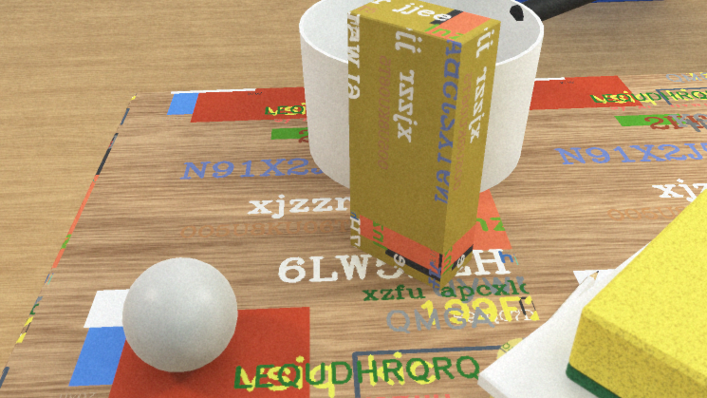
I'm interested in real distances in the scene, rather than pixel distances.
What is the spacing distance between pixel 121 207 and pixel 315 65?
195 mm

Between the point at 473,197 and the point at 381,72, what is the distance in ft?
0.35

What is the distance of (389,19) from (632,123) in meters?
0.36

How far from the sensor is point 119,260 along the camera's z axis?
19.04 inches

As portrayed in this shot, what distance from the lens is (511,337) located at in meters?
0.42

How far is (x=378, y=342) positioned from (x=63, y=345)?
0.656 ft

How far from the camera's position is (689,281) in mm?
246

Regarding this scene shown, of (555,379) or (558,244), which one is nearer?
(555,379)

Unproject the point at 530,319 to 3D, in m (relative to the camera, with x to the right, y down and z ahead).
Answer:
(0.115, 0.078, 0.434)

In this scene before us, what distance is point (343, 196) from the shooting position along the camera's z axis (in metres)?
0.55

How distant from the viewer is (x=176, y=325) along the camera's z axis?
36.1 cm

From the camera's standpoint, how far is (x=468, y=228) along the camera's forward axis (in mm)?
454

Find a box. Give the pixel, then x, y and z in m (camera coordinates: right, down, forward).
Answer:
[418,132], at (0.039, -0.040, 0.399)

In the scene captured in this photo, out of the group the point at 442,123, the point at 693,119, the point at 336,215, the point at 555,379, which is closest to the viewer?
the point at 555,379

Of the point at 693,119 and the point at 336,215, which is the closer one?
the point at 336,215

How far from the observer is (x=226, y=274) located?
18.55 inches

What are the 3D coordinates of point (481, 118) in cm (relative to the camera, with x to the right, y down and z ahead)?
(7.8, -4.9, 40.4)

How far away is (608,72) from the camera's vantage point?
2426 millimetres

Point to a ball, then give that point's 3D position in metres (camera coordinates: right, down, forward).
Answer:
(179,314), at (-0.095, 0.063, 0.362)
